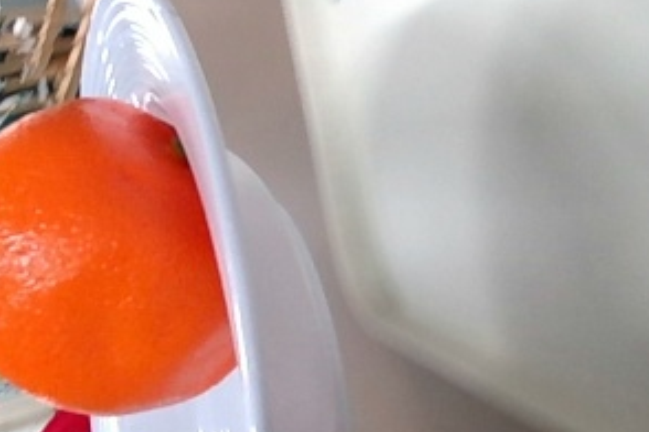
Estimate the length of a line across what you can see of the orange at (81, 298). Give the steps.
Real size ≈ 6.7 cm
Edge pixels: (35, 112), (110, 414)
Size in the image = sqrt((110 - 35)^2 + (414 - 112)^2) = 311 px
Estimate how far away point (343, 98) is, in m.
0.399
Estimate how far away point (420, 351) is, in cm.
36.2
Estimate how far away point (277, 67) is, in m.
0.496
